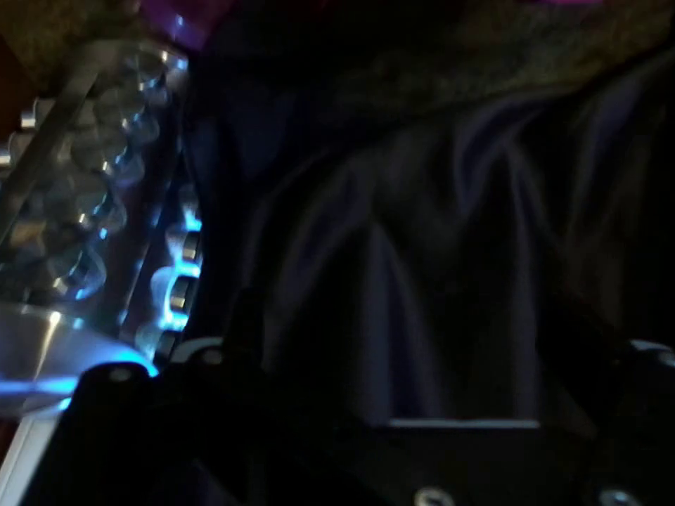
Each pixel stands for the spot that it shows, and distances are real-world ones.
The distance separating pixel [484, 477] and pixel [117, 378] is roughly 0.072 m.
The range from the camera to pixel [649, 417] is 0.094 m.
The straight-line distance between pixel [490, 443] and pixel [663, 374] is 0.048 m.
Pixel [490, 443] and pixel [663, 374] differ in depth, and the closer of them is pixel [490, 443].
